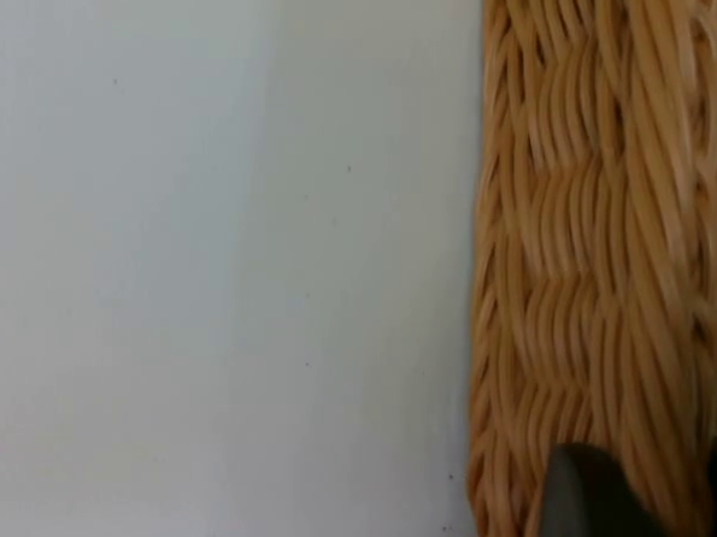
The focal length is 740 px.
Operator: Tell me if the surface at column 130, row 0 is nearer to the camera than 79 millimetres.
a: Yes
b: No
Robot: b
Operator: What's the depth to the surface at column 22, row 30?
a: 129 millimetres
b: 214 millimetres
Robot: a
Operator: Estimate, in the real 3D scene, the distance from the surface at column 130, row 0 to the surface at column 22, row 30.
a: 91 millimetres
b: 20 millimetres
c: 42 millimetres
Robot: b
